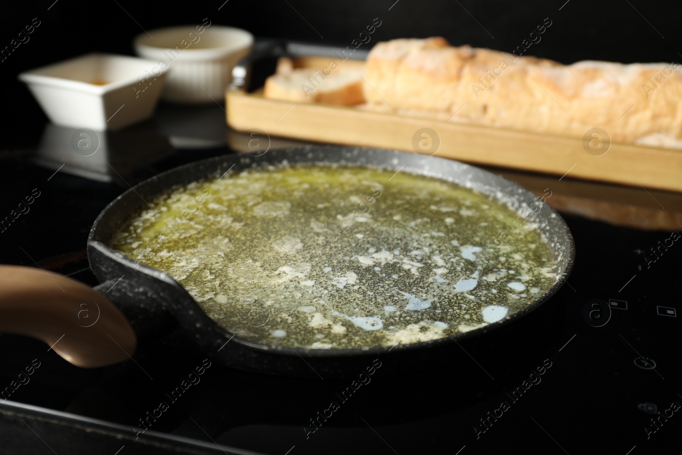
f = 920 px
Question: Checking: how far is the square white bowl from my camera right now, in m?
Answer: Close to 0.626 m.

